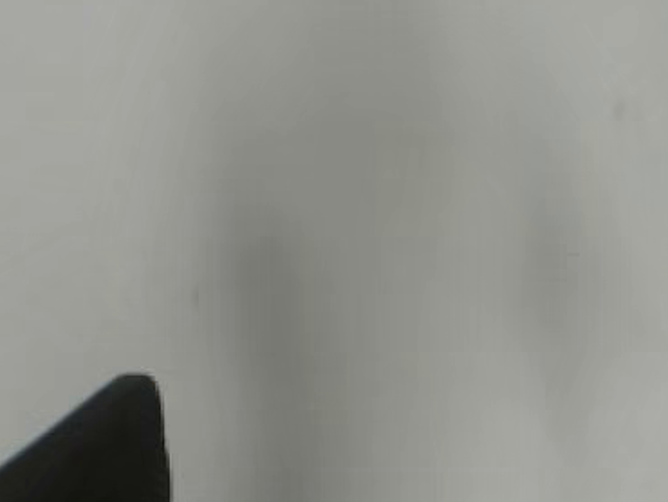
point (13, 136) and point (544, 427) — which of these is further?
point (13, 136)

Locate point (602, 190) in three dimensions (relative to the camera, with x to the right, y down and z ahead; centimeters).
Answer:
(9.9, -2.2, 32.1)

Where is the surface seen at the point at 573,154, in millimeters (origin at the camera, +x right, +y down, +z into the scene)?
(90, -36, 326)

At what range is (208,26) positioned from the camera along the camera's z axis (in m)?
0.368

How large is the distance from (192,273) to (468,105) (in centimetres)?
12.6

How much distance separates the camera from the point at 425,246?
1.098ft

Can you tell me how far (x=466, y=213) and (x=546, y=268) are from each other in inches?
1.42

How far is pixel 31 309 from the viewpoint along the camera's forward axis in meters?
0.369

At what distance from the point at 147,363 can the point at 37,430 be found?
1.92 inches

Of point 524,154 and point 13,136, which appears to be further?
point 13,136

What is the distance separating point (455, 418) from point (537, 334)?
0.138ft

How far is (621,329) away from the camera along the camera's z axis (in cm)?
31.4

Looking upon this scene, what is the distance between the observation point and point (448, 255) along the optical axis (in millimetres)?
332

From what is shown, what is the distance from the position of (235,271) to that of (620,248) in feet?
0.480

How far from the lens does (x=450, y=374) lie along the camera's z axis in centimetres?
32.7

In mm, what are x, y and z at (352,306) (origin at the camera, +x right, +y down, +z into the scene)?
(7, 21, 339)

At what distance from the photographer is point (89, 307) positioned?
0.363 metres

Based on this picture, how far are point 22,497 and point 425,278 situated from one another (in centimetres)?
25.3

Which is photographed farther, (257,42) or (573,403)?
(257,42)

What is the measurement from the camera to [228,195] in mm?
356

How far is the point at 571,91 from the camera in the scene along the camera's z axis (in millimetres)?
329
